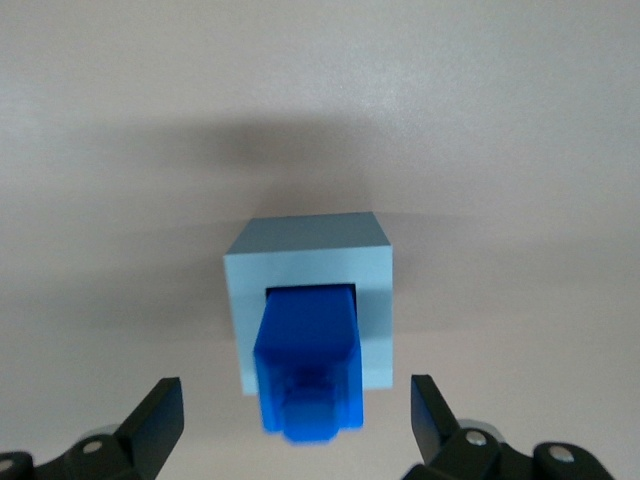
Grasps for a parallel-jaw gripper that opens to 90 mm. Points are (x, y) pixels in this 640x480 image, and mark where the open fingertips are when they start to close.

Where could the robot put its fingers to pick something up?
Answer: [[212, 358], [404, 362]]

